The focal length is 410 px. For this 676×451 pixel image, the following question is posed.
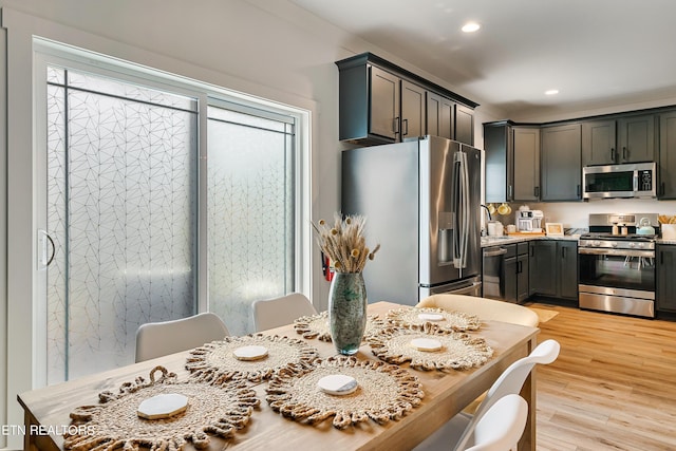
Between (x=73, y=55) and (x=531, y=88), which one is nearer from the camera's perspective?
(x=73, y=55)

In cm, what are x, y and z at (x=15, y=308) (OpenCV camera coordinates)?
(-140, 36, 178)

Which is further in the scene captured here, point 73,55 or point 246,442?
point 73,55

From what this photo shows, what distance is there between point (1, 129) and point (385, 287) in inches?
97.1

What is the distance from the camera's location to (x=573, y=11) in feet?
9.57

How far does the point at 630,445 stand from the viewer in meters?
2.06

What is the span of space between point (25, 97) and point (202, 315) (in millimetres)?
1236

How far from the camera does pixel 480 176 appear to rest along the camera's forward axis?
143 inches

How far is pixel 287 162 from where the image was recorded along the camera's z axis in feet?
10.2

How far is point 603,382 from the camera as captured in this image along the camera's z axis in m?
2.85

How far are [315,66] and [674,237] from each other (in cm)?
457

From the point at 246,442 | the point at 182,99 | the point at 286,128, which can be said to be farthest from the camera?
the point at 286,128

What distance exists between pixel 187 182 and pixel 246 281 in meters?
0.80

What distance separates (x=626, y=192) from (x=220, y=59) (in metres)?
4.99

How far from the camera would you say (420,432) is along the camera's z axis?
102 cm

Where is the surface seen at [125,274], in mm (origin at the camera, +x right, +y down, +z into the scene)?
(-1163, 265, 2230)

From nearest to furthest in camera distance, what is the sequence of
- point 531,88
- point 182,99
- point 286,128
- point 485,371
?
point 485,371, point 182,99, point 286,128, point 531,88

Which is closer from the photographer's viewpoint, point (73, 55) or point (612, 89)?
point (73, 55)

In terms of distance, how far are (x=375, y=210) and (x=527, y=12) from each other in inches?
70.6

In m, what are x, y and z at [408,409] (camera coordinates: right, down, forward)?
(0.17, 0.44, 0.97)

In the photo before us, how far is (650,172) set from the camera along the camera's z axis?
483 cm

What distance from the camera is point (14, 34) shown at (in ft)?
5.72

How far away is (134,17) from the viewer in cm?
213
